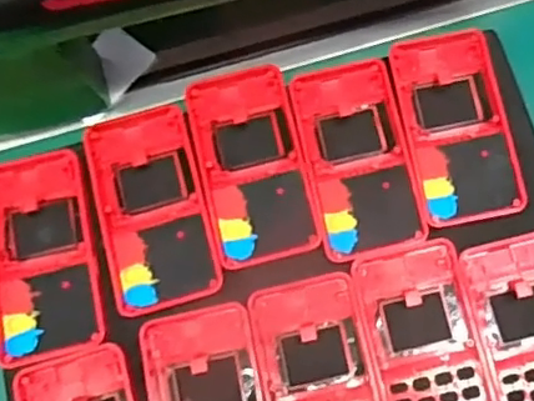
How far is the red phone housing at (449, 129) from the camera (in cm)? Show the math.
Edge pixels: (431, 37), (480, 222)
Physical span ≈ 11.7 cm
Span in the image = sqrt((480 - 431)^2 + (222 - 37)^2) = 191 px
Focal length ≈ 710 px
Depth = focal length * physical span / span in the image = 710 * 11.7 / 191 = 43.5 cm
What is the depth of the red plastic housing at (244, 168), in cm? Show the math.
Edge pixels: (231, 73), (276, 260)
Physical span ≈ 11.6 cm
Span in the image = sqrt((276 - 231)^2 + (260 - 73)^2) = 192 px
Depth = focal length * physical span / span in the image = 710 * 11.6 / 192 = 42.9 cm
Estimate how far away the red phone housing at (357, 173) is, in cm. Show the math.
Edge pixels: (333, 66), (379, 249)
Physical span ≈ 11.5 cm
Span in the image = sqrt((379 - 333)^2 + (249 - 66)^2) = 189 px
Depth = focal length * physical span / span in the image = 710 * 11.5 / 189 = 43.2 cm
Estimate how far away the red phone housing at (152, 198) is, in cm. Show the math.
Edge pixels: (129, 114), (175, 307)
Physical span ≈ 11.8 cm
Span in the image = sqrt((175 - 129)^2 + (307 - 114)^2) = 198 px
Depth = focal length * physical span / span in the image = 710 * 11.8 / 198 = 42.3 cm
